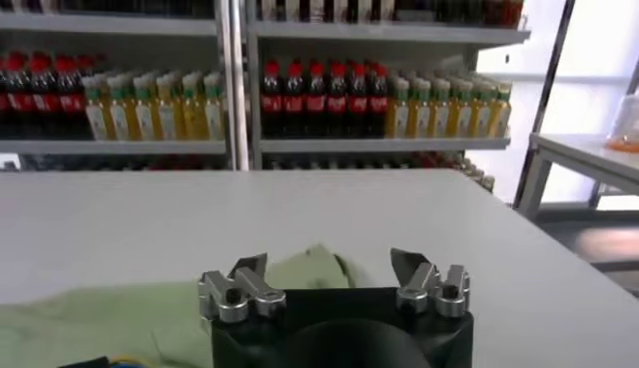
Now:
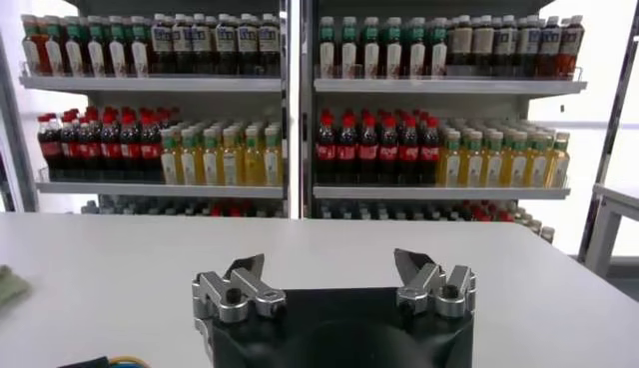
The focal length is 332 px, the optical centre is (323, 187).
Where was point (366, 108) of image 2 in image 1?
[315, 57]
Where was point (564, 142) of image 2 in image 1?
[507, 93]
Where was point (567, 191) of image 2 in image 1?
[507, 141]
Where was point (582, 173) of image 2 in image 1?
[521, 124]
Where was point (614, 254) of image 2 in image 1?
[544, 200]
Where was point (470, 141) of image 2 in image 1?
[419, 91]
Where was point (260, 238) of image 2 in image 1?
[190, 192]
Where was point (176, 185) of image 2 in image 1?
[107, 141]
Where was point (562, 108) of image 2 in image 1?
[507, 58]
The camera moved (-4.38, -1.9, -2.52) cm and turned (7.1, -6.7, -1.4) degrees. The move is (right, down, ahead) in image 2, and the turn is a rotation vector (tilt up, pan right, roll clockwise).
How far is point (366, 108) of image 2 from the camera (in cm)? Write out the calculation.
Same point in image 1: (315, 57)
Lens distortion: small
Without the rotation = (315, 57) rotated by (-7.1, 6.7, 1.4) degrees = (356, 102)
Disparity in x = 356 - 366 = -10 px
Pixels from centre = 356 - 323 = 33 px
Depth = (focal length * move right - pixels from centre * move ahead) / disparity = (332 * (-4.38) - 33 * (-2.52)) / (-10) = (-1454.16 - (-83.16)) / (-10) = -1371 / (-10) = 137.1 cm
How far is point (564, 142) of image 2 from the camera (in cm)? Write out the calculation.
Same point in image 1: (507, 93)
Lens distortion: small
Without the rotation = (507, 93) rotated by (-7.1, 6.7, 1.4) degrees = (557, 136)
Disparity in x = 557 - 564 = -7 px, too small to triangulate
Depth ~ 109.1 cm
